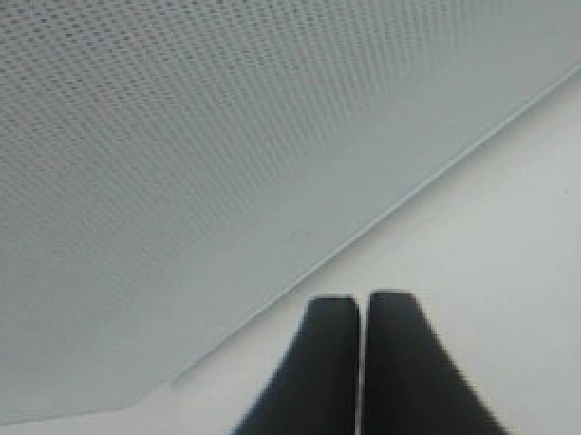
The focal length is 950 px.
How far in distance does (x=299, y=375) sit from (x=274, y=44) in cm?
10.8

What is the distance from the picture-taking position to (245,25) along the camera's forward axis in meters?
0.187

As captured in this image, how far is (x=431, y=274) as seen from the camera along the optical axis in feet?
1.019

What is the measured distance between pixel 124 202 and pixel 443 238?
10.7 centimetres

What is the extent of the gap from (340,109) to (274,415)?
0.478 ft

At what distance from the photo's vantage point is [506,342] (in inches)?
11.14

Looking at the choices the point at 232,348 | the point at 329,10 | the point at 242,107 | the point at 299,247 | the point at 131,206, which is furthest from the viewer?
the point at 232,348

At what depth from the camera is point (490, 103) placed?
0.816ft

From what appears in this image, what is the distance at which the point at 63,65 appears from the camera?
0.188 meters

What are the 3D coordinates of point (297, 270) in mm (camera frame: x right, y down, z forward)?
(2, 19, 340)

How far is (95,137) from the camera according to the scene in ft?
0.715

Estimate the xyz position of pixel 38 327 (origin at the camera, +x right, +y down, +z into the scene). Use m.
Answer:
(-0.084, 0.036, 0.333)

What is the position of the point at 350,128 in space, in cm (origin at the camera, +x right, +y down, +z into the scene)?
(1.5, -2.3, 24.1)

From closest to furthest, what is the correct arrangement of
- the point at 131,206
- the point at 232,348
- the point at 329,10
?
the point at 329,10, the point at 131,206, the point at 232,348

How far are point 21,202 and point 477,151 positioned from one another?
0.440 feet

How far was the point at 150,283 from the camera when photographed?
1.046 feet

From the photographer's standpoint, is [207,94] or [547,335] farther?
[547,335]

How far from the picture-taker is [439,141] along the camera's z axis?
10.44 inches

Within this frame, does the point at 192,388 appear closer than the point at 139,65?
No

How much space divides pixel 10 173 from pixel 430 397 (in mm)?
157

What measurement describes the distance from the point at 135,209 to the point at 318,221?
6.4 centimetres

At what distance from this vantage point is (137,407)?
19.54 inches

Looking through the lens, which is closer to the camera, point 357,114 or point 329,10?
point 329,10
